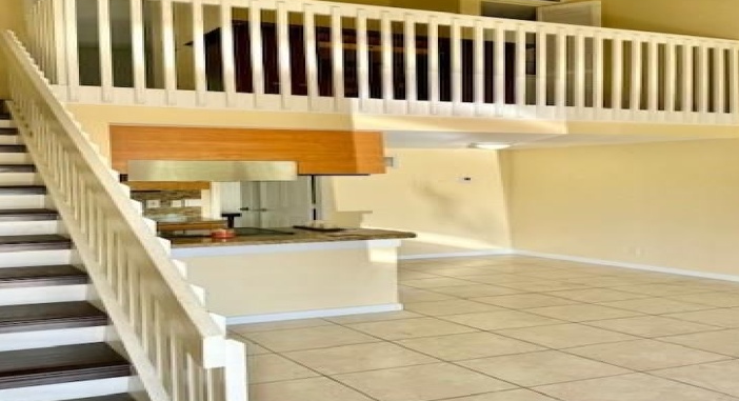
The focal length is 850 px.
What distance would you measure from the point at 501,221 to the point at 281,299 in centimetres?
575

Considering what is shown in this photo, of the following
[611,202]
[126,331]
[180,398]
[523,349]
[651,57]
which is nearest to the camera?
[180,398]

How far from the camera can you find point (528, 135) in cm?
799

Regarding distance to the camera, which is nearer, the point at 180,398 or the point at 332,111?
the point at 180,398

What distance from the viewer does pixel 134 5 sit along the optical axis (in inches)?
239

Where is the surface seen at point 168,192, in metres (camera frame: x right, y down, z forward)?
(-2.44, -0.10, 10.46)

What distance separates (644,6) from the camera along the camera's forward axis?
9.31m

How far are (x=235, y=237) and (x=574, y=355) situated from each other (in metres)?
2.97

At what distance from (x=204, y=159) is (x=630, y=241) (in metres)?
5.65

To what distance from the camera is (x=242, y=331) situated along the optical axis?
20.8ft

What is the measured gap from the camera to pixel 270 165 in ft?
22.0

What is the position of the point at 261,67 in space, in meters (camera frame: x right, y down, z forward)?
(-0.82, -1.01, 6.50)

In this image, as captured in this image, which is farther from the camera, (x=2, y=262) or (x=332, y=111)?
(x=332, y=111)

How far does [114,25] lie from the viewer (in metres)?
11.6

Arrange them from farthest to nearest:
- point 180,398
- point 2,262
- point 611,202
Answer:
point 611,202 > point 2,262 > point 180,398

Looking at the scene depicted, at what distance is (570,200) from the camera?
1084cm

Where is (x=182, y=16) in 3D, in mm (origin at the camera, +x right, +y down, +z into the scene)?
(-1873, -1850, 8566)

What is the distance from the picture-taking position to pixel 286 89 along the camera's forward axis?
6575 millimetres

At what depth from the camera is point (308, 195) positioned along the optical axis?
1078 cm

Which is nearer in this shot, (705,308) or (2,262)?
(2,262)

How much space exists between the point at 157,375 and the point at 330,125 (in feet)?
12.0

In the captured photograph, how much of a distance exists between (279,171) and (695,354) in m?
3.36

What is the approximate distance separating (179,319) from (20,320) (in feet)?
4.49
